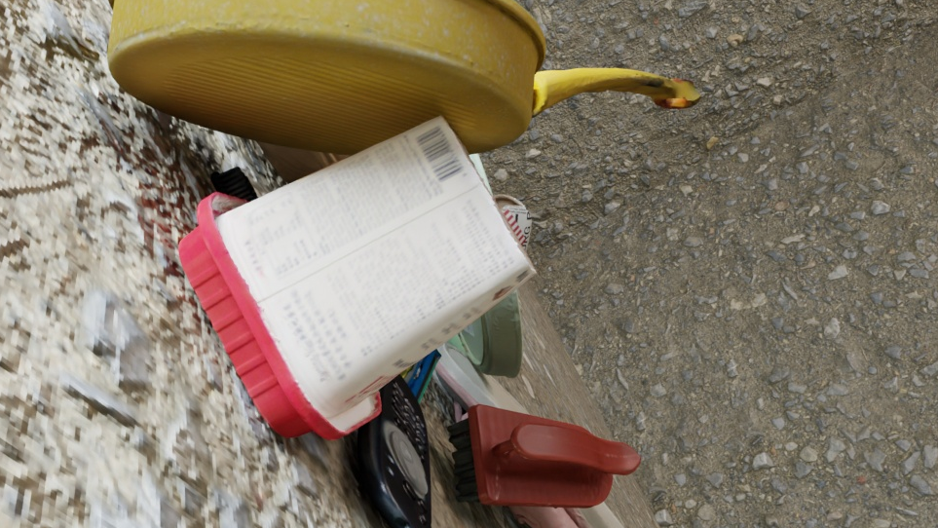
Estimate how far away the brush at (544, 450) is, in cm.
60.9
